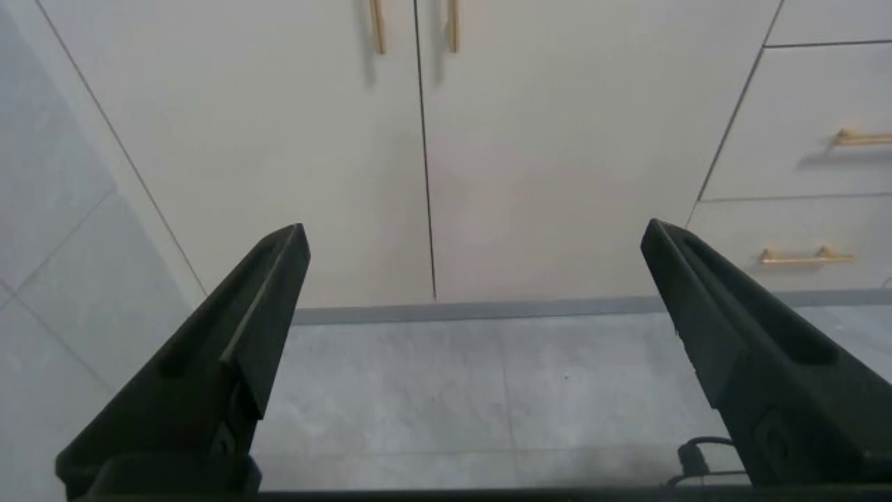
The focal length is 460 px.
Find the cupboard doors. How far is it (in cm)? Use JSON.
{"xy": [558, 126], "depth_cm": 56.3}
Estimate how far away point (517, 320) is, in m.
0.860
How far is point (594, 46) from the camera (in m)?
0.498
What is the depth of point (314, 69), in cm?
50.2
